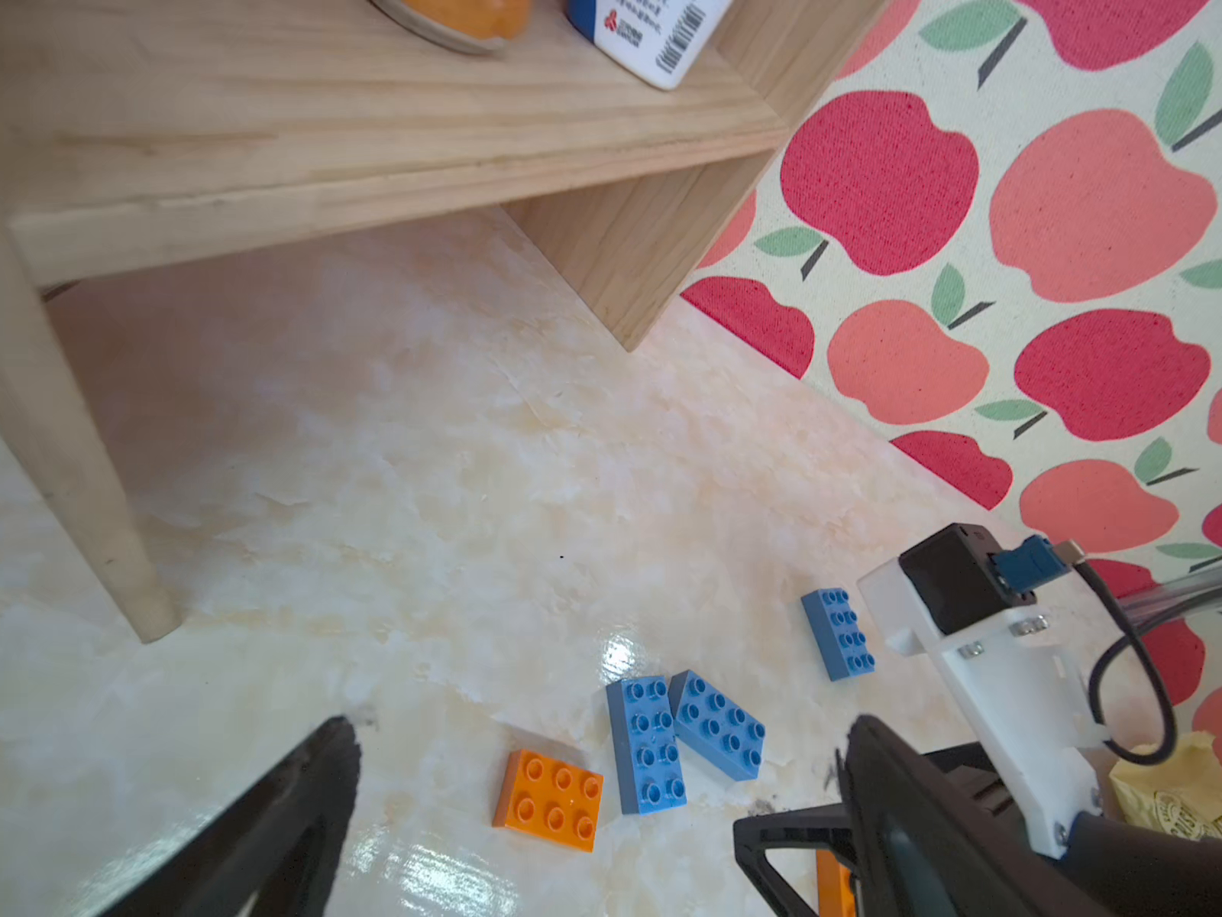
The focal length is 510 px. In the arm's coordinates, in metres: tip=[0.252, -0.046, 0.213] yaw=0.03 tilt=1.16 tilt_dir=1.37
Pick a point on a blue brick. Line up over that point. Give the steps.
Blue brick: pixel (648, 762)
Where the gripper would land: (402, 807)
Error right in the picture ≈ 0.124 m
Error up in the picture ≈ 0.022 m
Picture right, in the arm's axes = (cos(yaw), sin(yaw)) = (cos(0.03), sin(0.03)) = (1.000, 0.030)
Picture up, in the arm's axes = (-sin(yaw), cos(yaw)) = (-0.030, 1.000)
Move = error right × picture right + error up × picture up = 0.124 × (1.000, 0.030) + 0.022 × (-0.030, 1.000) = (0.123, 0.026) m
Target = tip + move = (0.252, -0.046) + (0.123, 0.026) = (0.375, -0.020) m
Distance to move = √(0.123² + 0.026²) = 0.126 m
Lined up to begin with (within 0.02 m)? 0.126 ≥ 0.02, so no
